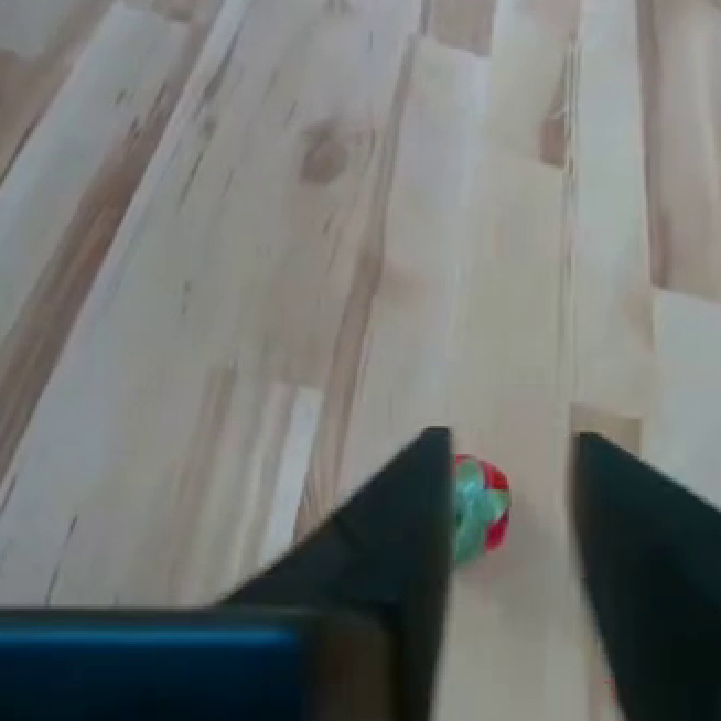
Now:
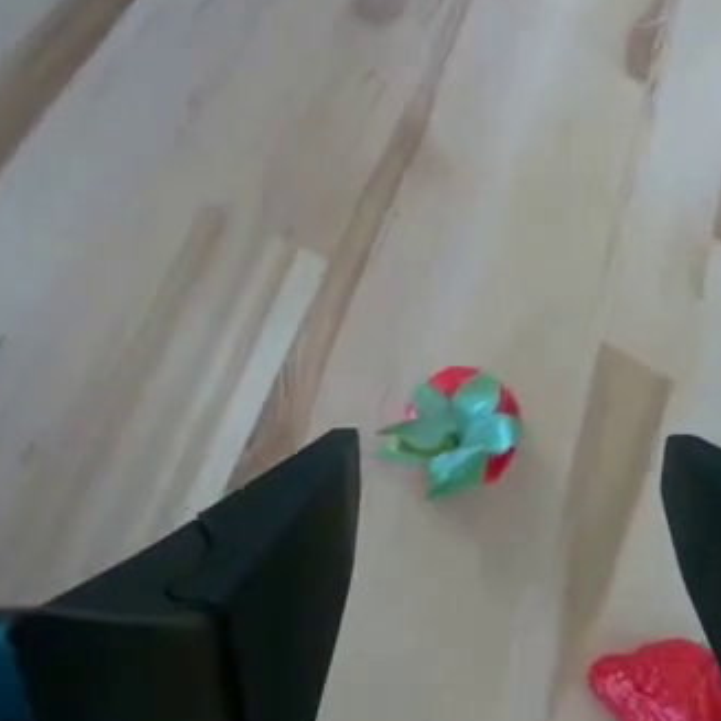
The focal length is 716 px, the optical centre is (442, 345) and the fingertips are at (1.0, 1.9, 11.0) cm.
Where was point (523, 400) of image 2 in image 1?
[508, 472]
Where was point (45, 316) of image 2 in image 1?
[106, 489]
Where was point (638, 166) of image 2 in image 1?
[571, 240]
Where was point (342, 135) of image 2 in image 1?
[313, 282]
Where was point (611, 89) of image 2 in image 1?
[534, 179]
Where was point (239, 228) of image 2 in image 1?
[245, 380]
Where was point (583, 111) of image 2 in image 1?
[513, 204]
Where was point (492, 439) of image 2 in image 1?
[486, 512]
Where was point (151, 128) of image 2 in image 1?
[158, 317]
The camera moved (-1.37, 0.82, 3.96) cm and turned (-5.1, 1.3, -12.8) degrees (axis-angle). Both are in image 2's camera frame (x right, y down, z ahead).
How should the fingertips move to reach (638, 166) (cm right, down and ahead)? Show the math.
Same point in image 1: (571, 240)
Lens distortion: small
Corrected for the turn = (571, 240) rotated by (5.1, -1.3, 12.8) degrees = (584, 205)
Parallax in x = 584 - 638 = -54 px
Pixels from centre = 584 - 442 = 142 px
Depth = (focal length * move right - pixels from centre * move ahead) / parallax = (716 * (-1.37) - 142 * 3.96) / (-54) = (-980.92 - 562.32) / (-54) = -1543.24 / (-54) = 28.6 cm
Right of the camera = (x - centre x) * depth / focal length = (638 - 442) * 28.6 / 716 = 7.8 cm
Down from the camera = (y - centre y) * depth / focal length = (166 - 345) * 28.6 / 716 = -7.2 cm
Offset = (right, down, depth) - fingertips = (7.8, -7.2, 28.6) - (1.0, 1.9, 11.0) = (6.8, -9.1, 17.6) cm
Between the fingers? no
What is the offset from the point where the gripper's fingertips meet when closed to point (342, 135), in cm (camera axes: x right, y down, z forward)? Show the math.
Same point in image 1: (313, 282)
Lens distortion: small
Corrected for the turn = (313, 282) rotated by (5.1, -1.3, 12.8) degrees = (319, 188)
Parallax in y = 188 - 135 = 53 px
Pixels from centre = 188 - 345 = -157 px
Depth = (focal length * move down - pixels from centre * move ahead) / parallax = (716 * 0.82 - (-157) * 3.96) / 53 = (587.12 - (-621.72)) / 53 = 1208.84 / 53 = 22.8 cm
Right of the camera = (x - centre x) * depth / focal length = (342 - 442) * 22.8 / 716 = -3.2 cm
Down from the camera = (y - centre y) * depth / focal length = (135 - 345) * 22.8 / 716 = -6.7 cm
Offset = (right, down, depth) - fingertips = (-3.2, -6.7, 22.8) - (1.0, 1.9, 11.0) = (-4.2, -8.6, 11.8) cm
Between the fingers? no
